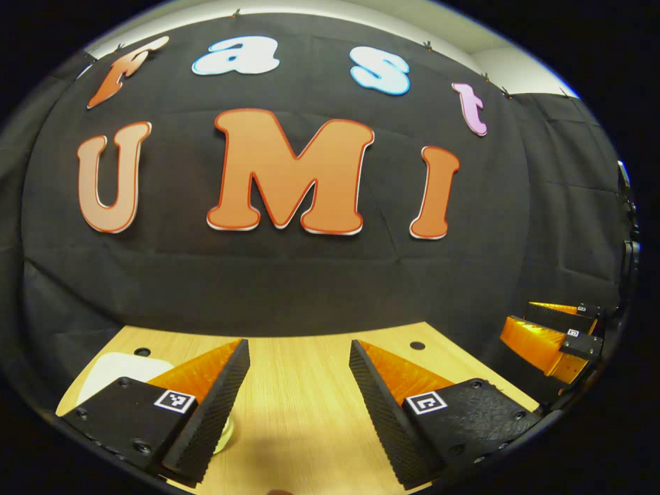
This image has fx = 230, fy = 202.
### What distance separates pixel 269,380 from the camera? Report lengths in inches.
17.8 inches or so.

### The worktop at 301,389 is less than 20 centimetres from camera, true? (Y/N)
N

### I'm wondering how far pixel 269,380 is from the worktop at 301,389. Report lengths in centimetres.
Straight line: 8.7 centimetres.

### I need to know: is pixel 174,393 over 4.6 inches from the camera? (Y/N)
N

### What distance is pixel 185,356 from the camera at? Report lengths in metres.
Roughly 0.482 metres from the viewpoint.

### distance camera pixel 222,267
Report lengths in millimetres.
The depth is 501 millimetres.

